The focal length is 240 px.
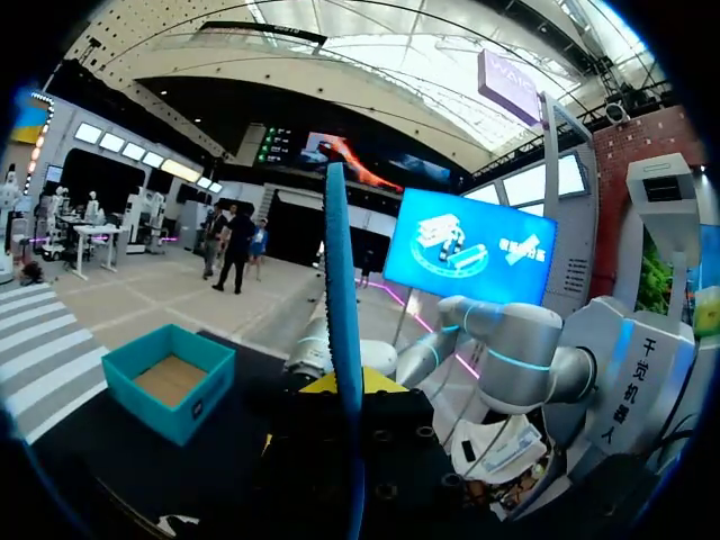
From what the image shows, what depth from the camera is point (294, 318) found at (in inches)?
154.97

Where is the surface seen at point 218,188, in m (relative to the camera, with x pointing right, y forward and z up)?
(-4.774, 6.787, 3.000)

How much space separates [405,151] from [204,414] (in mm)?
7689

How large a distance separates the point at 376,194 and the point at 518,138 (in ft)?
15.51

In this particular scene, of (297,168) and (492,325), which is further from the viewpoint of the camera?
(297,168)

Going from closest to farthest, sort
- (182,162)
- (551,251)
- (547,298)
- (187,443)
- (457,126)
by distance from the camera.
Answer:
(187,443) < (551,251) < (547,298) < (457,126) < (182,162)

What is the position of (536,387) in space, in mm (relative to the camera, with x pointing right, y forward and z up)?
(277, 262, -174)

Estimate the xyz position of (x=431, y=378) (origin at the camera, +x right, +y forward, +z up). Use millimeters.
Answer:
(964, 2812, -1347)

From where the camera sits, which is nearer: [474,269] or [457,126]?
[474,269]

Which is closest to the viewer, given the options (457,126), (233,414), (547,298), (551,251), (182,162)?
(233,414)

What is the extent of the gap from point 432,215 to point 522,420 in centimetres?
146.8

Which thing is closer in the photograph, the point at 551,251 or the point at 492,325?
the point at 492,325

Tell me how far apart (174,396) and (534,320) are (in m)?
0.91

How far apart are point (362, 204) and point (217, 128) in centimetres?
570.5

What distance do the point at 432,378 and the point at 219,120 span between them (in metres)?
9.01

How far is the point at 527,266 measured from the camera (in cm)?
114.1

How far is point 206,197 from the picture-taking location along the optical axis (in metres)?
6.64

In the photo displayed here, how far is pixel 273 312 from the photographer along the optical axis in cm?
394.9

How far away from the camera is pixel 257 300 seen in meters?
4.19

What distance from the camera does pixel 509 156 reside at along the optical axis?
417.2cm

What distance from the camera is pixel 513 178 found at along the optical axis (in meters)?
2.77

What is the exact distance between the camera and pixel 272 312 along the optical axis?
3937mm

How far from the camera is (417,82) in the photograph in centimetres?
368.2
